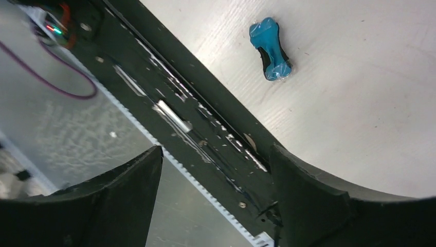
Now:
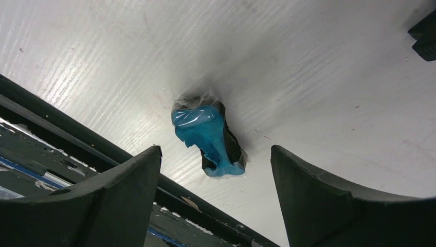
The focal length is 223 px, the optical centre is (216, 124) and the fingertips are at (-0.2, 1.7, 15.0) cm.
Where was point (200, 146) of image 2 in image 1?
[263, 48]
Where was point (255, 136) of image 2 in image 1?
[298, 53]
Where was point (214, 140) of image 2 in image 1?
[272, 43]
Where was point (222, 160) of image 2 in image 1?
[277, 57]
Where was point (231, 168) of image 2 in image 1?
[283, 67]
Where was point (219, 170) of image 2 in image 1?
[275, 68]
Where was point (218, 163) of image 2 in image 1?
[275, 59]
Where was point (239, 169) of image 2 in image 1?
[288, 67]
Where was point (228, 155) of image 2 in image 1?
[281, 54]
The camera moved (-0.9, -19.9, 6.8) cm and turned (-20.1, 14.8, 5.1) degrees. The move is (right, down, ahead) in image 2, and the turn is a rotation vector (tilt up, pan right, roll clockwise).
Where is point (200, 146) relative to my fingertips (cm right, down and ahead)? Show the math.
In image 1: (263, 48)
Lens distortion: small
Corrected for the turn = (263, 48) rotated by (20.1, -14.8, -5.1) degrees = (196, -56)
Parallax in y = -56 - 146 = -202 px
Pixels from centre = -56 - 124 = -180 px
Depth = (focal length * move down - pixels from centre * move ahead) / parallax = (223 * (-19.9) - (-180) * 6.8) / (-202) = (-4437.7 - (-1224)) / (-202) = -3213.7 / (-202) = 15.9 cm
Right of the camera = (x - centre x) * depth / focal length = (200 - 216) * 15.9 / 223 = -1.1 cm
Down from the camera = (y - centre y) * depth / focal length = (146 - 124) * 15.9 / 223 = 1.6 cm
Offset = (right, down, depth) - fingertips = (-1.1, 1.6, 15.9) - (-0.2, 1.7, 15.0) = (-0.9, -0.1, 0.9) cm
Would the fingertips close on that exact spot? maybe
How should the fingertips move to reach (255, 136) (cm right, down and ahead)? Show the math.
In image 1: (298, 53)
Lens distortion: small
Corrected for the turn = (298, 53) rotated by (20.1, -14.8, -5.1) degrees = (235, -47)
Parallax in y = -47 - 136 = -183 px
Pixels from centre = -47 - 124 = -171 px
Depth = (focal length * move down - pixels from centre * move ahead) / parallax = (223 * (-19.9) - (-171) * 6.8) / (-183) = (-4437.7 - (-1162.8)) / (-183) = -3274.9 / (-183) = 17.9 cm
Right of the camera = (x - centre x) * depth / focal length = (255 - 216) * 17.9 / 223 = 3.1 cm
Down from the camera = (y - centre y) * depth / focal length = (136 - 124) * 17.9 / 223 = 1.0 cm
Offset = (right, down, depth) - fingertips = (3.1, 1.0, 17.9) - (-0.2, 1.7, 15.0) = (3.3, -0.7, 2.9) cm
Would the fingertips close on that exact spot? no
